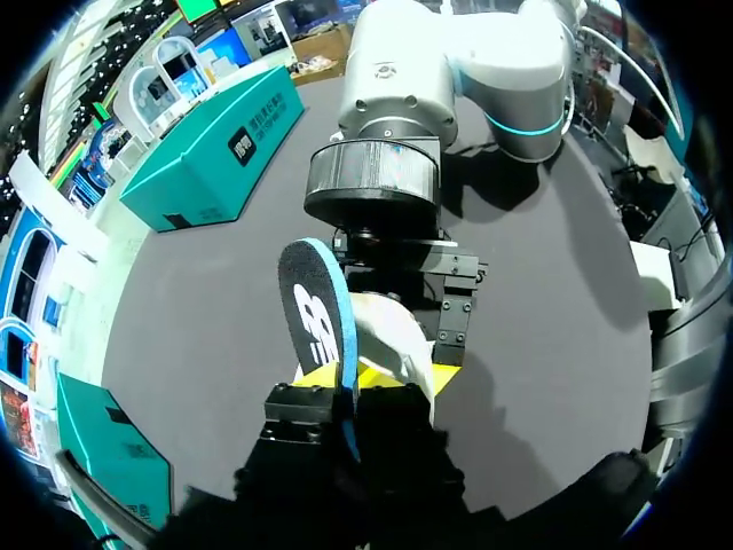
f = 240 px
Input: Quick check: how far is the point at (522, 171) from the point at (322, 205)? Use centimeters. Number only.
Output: 32.5
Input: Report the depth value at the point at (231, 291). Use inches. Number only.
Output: 11.1
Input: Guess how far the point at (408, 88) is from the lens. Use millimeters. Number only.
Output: 124
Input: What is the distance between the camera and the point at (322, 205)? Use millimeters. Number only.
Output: 104
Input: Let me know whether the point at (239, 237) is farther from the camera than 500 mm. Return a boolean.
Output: False
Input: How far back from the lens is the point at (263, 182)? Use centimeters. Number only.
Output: 37.4
